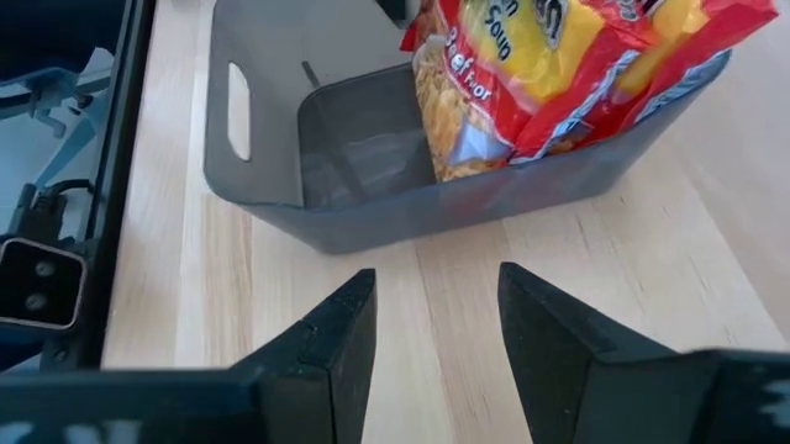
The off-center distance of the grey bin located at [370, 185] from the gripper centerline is 0.025 meters left.
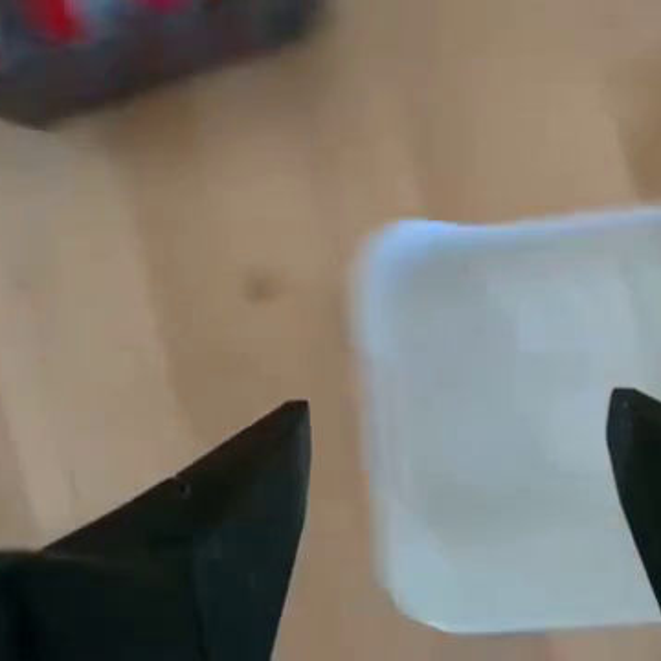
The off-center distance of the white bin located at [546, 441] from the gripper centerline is 0.053 meters right.
